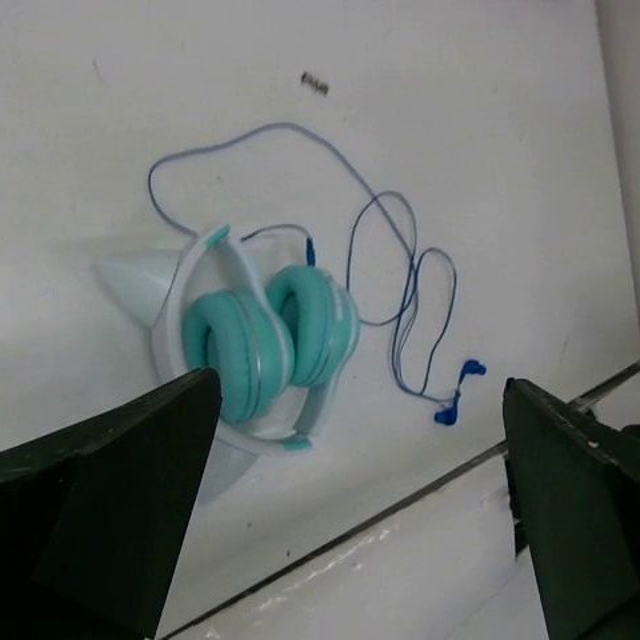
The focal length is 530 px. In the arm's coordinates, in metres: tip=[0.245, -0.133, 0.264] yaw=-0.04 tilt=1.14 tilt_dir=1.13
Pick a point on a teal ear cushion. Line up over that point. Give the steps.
Teal ear cushion: at (230, 336)
Going straight down, the gripper lands at: (121, 380)
Error right in the picture ≈ 0.043 m
Error up in the picture ≈ 0.028 m
Picture right, in the arm's axes = (cos(yaw), sin(yaw)) = (cos(-0.04), sin(-0.04)) = (0.999, -0.040)
Picture up, in the arm's axes = (-sin(yaw), cos(yaw)) = (0.040, 0.999)
Move = error right × picture right + error up × picture up = 0.043 × (0.999, -0.040) + 0.028 × (0.040, 0.999) = (0.044, 0.026) m
New position = tip + move = (0.245, -0.133) + (0.044, 0.026) = (0.289, -0.107) m
Length of the move = √(0.044² + 0.026²) = 0.051 m
Lined up before the move (within 0.02 m)? 0.051 ≥ 0.02, so no
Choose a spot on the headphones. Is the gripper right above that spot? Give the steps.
Headphones: at (278, 336)
Going straight down, the gripper lands at: (121, 380)
Error right in the picture ≈ 0.073 m
Error up in the picture ≈ 0.030 m
Picture right, in the arm's axes = (cos(yaw), sin(yaw)) = (cos(-0.04), sin(-0.04)) = (0.999, -0.040)
Picture up, in the arm's axes = (-sin(yaw), cos(yaw)) = (0.040, 0.999)
Move = error right × picture right + error up × picture up = 0.073 × (0.999, -0.040) + 0.030 × (0.040, 0.999) = (0.074, 0.027) m
New position = tip + move = (0.245, -0.133) + (0.074, 0.027) = (0.319, -0.106) m
Length of the move = √(0.074² + 0.027²) = 0.079 m
Lined up (within 0.02 m)? 0.079 ≥ 0.02, so no
